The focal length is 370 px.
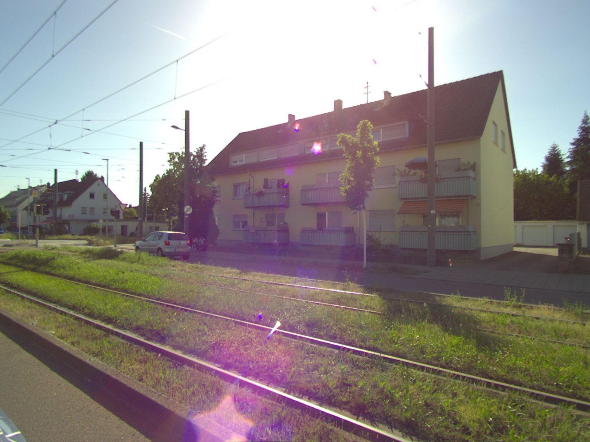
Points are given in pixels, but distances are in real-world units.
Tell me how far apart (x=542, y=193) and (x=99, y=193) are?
68791mm

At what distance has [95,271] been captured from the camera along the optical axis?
11.1 meters

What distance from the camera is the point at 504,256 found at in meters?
24.4

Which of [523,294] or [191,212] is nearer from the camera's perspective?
[523,294]

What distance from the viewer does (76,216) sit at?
63827mm

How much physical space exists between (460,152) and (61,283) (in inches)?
798

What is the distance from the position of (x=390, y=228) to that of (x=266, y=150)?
12543 mm

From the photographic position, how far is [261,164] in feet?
101

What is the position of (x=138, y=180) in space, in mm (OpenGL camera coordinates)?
(-15518, 3900, -35634)

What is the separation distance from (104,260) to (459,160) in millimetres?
19393

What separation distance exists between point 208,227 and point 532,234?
34907 millimetres

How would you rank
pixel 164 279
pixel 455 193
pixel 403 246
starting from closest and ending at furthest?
pixel 164 279 → pixel 455 193 → pixel 403 246

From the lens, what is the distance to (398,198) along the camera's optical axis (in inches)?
863

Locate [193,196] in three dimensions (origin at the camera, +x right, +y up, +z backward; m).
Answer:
(-8.58, 2.02, -30.36)

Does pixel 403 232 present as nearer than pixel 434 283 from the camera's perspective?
No

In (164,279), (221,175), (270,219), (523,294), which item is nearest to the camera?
(523,294)

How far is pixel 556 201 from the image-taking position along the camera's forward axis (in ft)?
142

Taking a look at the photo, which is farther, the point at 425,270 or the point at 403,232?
the point at 403,232

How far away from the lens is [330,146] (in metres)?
27.0

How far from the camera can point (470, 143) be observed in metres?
21.0

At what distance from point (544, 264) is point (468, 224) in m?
3.90

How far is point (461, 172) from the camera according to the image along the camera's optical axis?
1996 cm

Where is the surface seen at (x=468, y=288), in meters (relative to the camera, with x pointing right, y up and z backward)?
(4.78, -1.82, -10.45)
